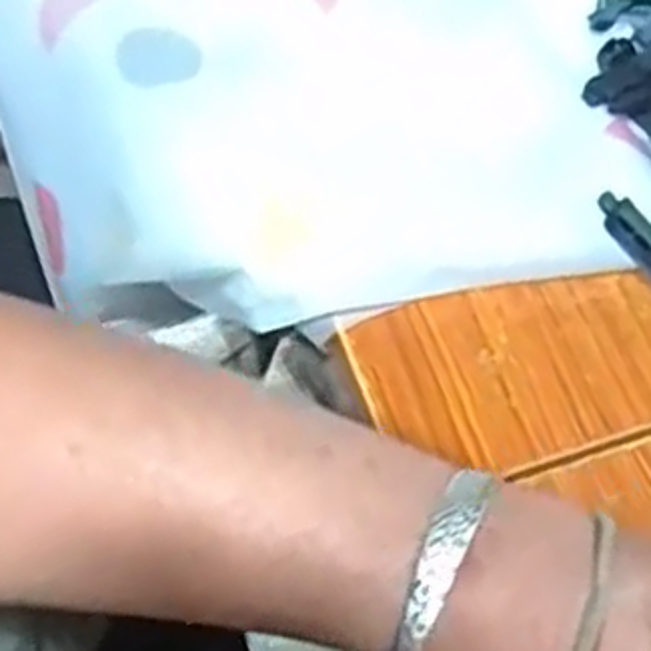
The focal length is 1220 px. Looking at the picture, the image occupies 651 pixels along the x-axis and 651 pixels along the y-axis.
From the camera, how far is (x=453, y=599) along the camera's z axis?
285mm

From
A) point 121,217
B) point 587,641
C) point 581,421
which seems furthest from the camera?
point 121,217

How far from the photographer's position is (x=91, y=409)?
298 mm

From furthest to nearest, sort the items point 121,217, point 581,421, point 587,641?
point 121,217, point 581,421, point 587,641

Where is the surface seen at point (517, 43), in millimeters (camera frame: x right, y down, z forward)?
(73, -108, 462)

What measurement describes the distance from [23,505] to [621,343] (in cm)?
21.4

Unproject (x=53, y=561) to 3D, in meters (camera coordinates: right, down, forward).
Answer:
(-0.065, 0.057, 0.304)

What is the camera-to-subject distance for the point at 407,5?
46.3cm

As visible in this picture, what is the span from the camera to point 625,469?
392 millimetres

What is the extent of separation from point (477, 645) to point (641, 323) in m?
0.173

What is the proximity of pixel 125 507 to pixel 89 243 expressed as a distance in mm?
208

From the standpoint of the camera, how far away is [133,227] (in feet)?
1.529

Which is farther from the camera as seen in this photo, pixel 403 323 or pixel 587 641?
pixel 403 323

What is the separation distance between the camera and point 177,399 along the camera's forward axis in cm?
30.4

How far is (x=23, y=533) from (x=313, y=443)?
2.82 inches

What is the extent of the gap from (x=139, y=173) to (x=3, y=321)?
162mm

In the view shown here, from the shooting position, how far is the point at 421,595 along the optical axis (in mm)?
285

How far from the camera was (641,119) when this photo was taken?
18.04 inches

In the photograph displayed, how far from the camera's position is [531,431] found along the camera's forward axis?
399mm

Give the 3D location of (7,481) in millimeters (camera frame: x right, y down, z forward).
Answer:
(-73, 37, 295)

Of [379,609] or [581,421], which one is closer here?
[379,609]

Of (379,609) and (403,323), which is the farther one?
(403,323)

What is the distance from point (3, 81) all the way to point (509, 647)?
337 millimetres
